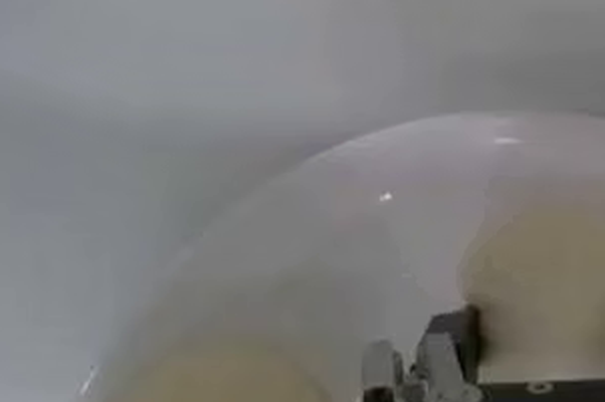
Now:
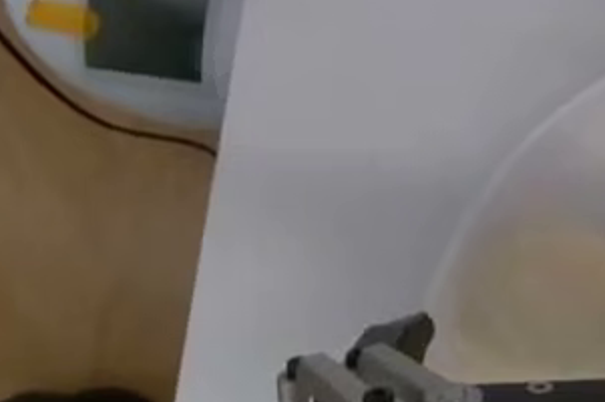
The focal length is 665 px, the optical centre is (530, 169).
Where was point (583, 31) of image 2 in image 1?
[286, 115]
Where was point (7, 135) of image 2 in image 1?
out of view
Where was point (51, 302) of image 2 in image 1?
out of view
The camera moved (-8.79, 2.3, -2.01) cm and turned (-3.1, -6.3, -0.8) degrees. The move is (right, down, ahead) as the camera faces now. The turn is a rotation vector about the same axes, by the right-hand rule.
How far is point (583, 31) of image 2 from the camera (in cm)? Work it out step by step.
Match in image 1: (286, 115)
Lens distortion: small
With the camera's turn undone = (286, 115) rotated by (3.1, 6.3, 0.8) degrees = (366, 78)
Shift in x = 366 - 583 = -217 px
Pixels from centre = 366 - 530 = -164 px
Depth = (focal length · move right - pixels from centre · move ahead) / shift = (665 · (-8.79) - (-164) · (-2.01)) / (-217) = (-5845.35 - 329.64) / (-217) = -6174.99 / (-217) = 28.5 cm
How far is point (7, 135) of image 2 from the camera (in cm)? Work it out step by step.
Match in image 1: out of view, so can't triangulate
Depth ≈ 106.0 cm
